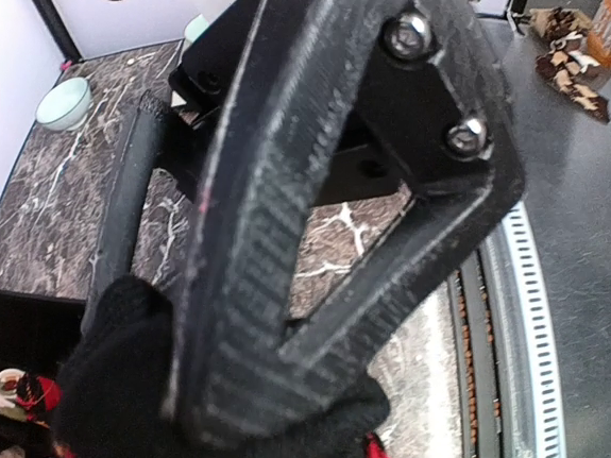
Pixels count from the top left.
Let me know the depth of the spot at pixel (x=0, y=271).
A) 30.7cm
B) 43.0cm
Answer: B)
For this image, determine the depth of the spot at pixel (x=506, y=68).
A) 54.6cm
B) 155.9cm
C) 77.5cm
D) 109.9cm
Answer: A)
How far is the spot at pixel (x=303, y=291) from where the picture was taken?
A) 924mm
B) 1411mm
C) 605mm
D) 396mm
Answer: D)
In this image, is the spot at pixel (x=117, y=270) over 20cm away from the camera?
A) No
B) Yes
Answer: A)
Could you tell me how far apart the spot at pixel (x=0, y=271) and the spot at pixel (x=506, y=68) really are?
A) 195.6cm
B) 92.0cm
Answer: B)
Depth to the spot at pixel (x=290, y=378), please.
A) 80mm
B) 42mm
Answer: B)
